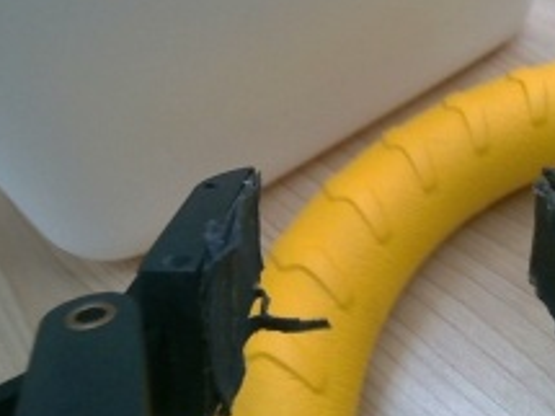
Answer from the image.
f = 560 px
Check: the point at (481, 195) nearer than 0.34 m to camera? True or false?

True.

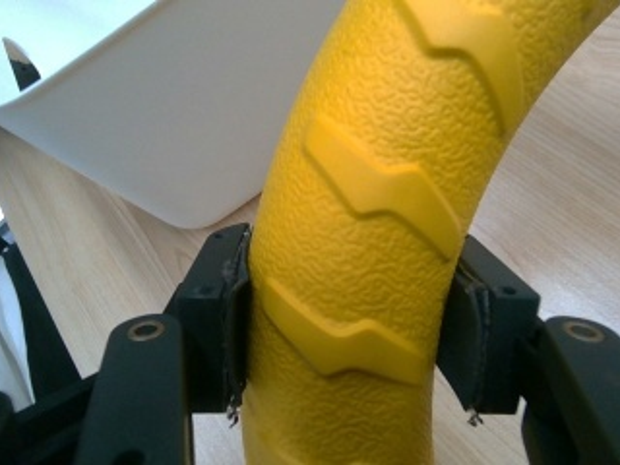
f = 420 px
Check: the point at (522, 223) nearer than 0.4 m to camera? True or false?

True.

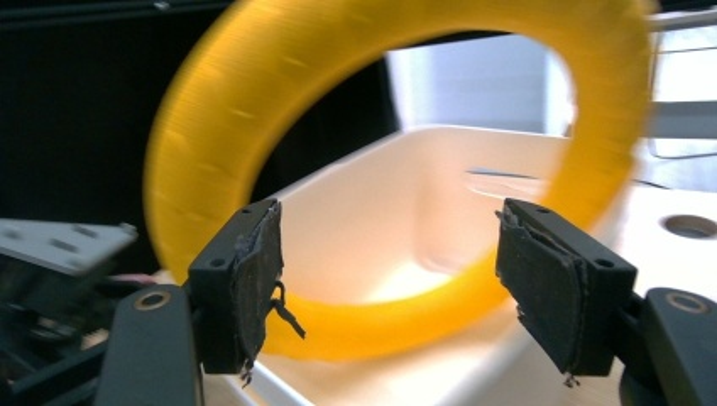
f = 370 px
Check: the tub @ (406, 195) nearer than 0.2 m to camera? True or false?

False.

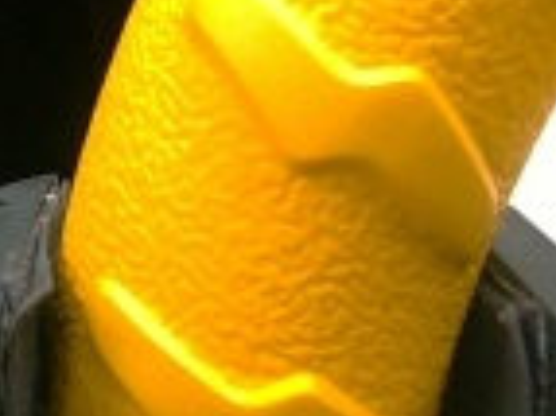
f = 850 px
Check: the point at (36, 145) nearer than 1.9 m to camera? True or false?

True.

